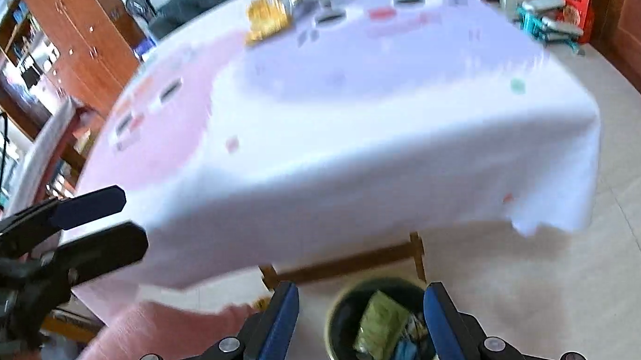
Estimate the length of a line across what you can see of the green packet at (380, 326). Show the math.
Real span ≈ 10.7 cm
Endpoints: (361, 318), (400, 336)
Span in the image = √((400 - 361)² + (336 - 318)²) = 43 px
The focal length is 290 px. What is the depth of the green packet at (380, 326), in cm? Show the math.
Depth = focal length · real span / span in the image = 290 · 10.7 / 43 = 72.2 cm
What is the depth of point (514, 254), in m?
0.830
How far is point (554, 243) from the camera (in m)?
0.820
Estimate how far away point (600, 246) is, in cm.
77.8
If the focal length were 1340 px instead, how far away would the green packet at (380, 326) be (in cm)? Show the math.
Depth = focal length · real span / span in the image = 1340 · 10.7 / 43 = 333.4 cm
